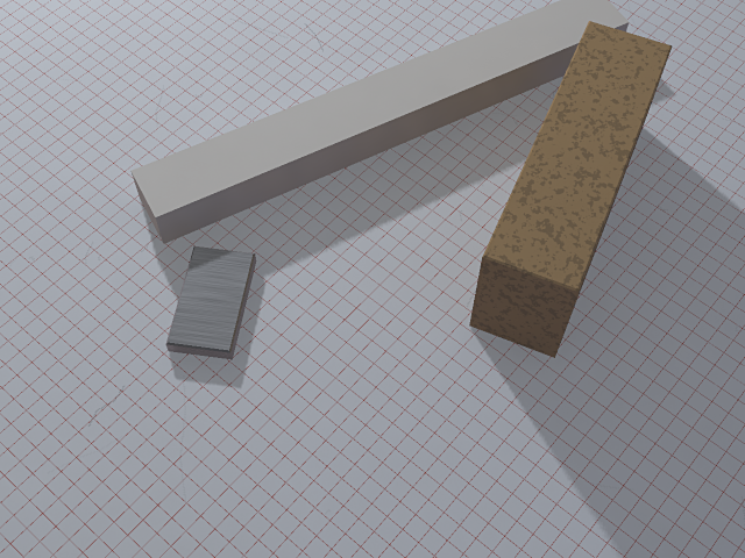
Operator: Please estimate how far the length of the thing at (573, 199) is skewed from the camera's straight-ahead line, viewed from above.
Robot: 23 degrees
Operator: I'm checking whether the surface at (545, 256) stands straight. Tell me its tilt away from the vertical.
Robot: 90 degrees
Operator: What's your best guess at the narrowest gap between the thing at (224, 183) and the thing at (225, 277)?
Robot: 1.3 cm
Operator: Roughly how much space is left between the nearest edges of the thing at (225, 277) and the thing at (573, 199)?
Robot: 10.4 cm
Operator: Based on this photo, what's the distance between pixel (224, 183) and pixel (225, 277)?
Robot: 4.6 cm
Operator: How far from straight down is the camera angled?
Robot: 32 degrees
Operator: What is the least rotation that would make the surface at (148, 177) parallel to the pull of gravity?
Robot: 90 degrees
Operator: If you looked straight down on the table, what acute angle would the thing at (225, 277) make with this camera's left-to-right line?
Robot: 82 degrees
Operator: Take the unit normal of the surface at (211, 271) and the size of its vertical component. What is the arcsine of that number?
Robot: 90 degrees
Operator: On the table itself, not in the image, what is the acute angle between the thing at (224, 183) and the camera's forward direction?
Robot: 61 degrees
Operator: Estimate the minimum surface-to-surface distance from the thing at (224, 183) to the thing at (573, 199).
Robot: 1.7 cm
